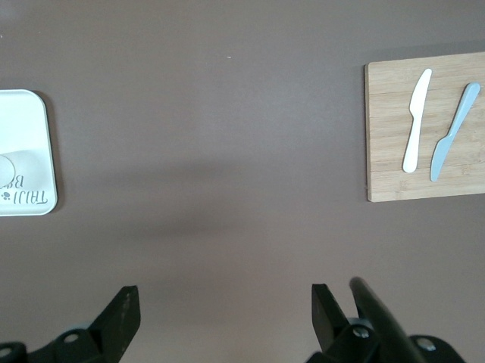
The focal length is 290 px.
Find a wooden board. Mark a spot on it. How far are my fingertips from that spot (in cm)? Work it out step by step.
Where the fingertips would meet: at (225, 289), depth: about 16.4 cm
Wooden board: at (391, 79), depth: about 48.6 cm
Ahead = object depth - fingertip depth = 48.6 - 16.4 = 32.2 cm
Right of the fingertips: about 25.6 cm
Down from the fingertips: about -23.2 cm
Straight-line distance = sqrt(ahead^2 + right^2 + down^2) = sqrt(32.2^2 + 25.6^2 + (-23.2)^2) = 47.2 cm
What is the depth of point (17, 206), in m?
0.531
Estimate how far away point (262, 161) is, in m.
0.521
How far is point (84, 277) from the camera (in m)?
0.557
